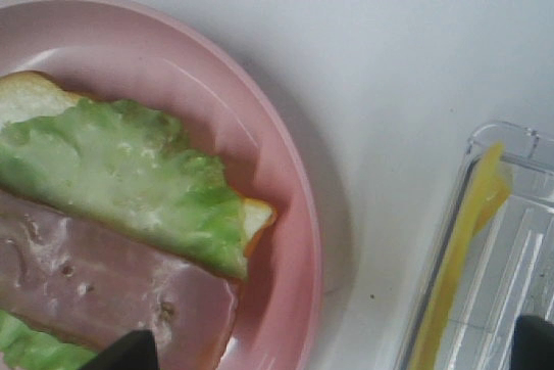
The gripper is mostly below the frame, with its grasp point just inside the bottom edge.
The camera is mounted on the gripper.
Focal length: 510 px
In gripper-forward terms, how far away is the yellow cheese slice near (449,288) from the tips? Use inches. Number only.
1.5
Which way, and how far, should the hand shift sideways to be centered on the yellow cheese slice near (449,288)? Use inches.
1.5 right
